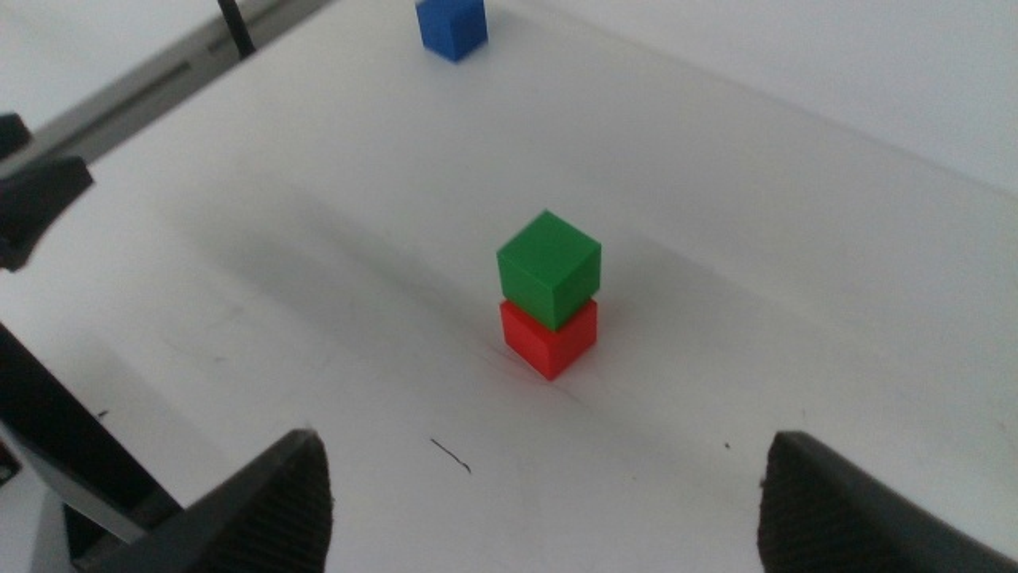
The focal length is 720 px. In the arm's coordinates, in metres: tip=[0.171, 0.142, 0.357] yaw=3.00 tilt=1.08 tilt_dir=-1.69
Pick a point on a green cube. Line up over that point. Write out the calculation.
Green cube: at (551, 266)
Spot straight below the gripper: below the image
Error right in the image ≈ 0.008 m
Error up in the image ≈ 0.261 m
Image right, in the arm's axes = (cos(yaw), sin(yaw)) = (cos(3.00), sin(3.00)) = (-0.990, 0.141)
Image up, in the arm's axes = (-sin(yaw), cos(yaw)) = (-0.141, -0.990)
Move = error right × image right + error up × image up = 0.008 × (-0.990, 0.141) + 0.261 × (-0.141, -0.990) = (-0.045, -0.257) m
Goal = tip + move = (0.171, 0.142) + (-0.045, -0.257) = (0.126, -0.115) m
Distance to move = √((-0.045)² + (-0.257)²) = 0.261 m
Lined up before the move (within 0.02 m)? 0.261 ≥ 0.02, so no
